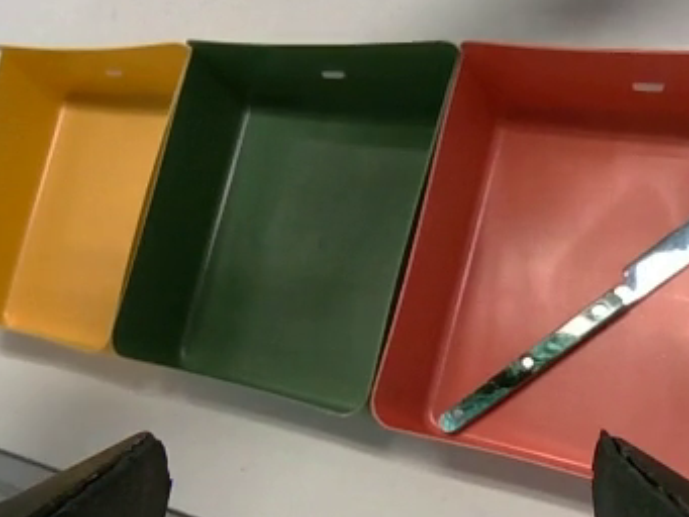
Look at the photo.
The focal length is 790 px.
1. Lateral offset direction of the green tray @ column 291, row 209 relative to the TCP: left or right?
left
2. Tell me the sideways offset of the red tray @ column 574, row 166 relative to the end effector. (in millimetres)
92 mm right
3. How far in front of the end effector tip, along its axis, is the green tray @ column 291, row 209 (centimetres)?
31.2 cm
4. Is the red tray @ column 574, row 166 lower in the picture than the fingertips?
no
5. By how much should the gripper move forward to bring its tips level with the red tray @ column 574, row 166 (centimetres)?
27.1 cm
